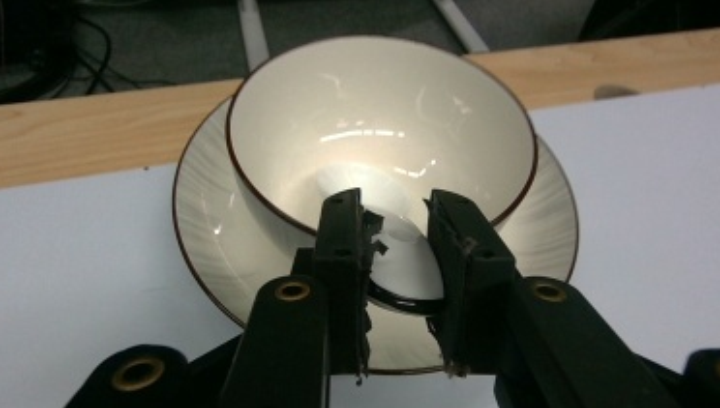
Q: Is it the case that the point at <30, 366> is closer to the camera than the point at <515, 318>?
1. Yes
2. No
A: 2
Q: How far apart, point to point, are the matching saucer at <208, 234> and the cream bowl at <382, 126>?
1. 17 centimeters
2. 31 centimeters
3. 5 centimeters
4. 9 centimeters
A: 4
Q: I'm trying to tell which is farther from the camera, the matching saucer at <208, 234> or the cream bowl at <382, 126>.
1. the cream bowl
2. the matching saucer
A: 1
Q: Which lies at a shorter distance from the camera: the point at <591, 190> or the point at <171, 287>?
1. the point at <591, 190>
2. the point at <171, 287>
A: 2
